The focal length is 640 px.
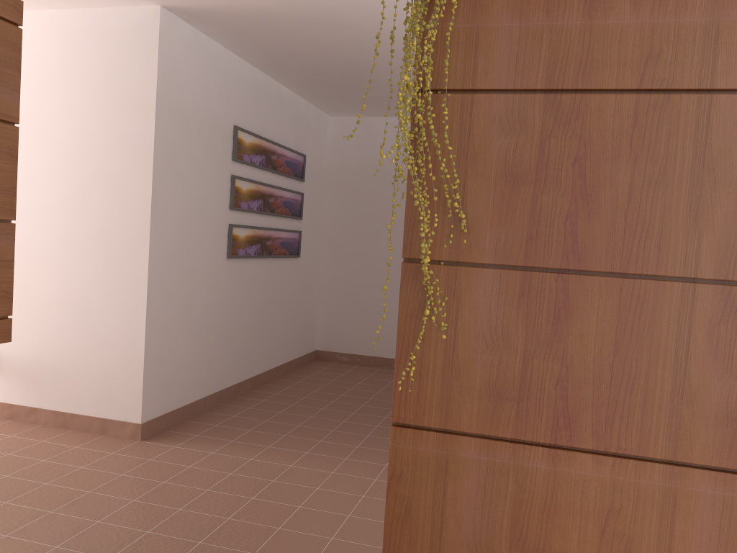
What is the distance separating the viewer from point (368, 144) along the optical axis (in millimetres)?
6399

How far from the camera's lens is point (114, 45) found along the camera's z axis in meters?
3.69

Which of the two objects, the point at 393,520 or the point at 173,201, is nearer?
the point at 393,520

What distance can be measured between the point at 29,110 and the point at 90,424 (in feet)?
6.31

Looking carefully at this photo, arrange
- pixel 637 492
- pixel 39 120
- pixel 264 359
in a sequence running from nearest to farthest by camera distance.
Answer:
pixel 637 492 → pixel 39 120 → pixel 264 359

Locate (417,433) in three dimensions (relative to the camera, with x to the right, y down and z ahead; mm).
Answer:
(117, 377, 1536)

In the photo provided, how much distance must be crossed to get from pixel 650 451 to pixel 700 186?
0.58 meters

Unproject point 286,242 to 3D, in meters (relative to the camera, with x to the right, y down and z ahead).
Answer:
(-0.72, -0.30, 5.61)

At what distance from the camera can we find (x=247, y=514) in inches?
112

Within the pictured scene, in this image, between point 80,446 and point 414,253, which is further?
point 80,446

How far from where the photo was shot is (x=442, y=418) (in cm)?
152

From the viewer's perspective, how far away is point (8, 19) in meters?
2.17

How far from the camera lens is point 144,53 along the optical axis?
3640 millimetres

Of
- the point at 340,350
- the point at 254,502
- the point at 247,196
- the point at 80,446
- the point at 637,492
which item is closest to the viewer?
the point at 637,492

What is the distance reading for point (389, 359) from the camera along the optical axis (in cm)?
641

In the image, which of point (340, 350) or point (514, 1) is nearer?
point (514, 1)

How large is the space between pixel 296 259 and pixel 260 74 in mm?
1727

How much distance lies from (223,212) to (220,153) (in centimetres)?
41

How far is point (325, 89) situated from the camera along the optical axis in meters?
5.36

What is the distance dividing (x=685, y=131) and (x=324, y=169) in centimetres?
528

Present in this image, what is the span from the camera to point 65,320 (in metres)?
3.84

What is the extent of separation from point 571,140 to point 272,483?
2.42 meters

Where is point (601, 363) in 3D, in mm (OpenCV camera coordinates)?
(518, 193, 1420)
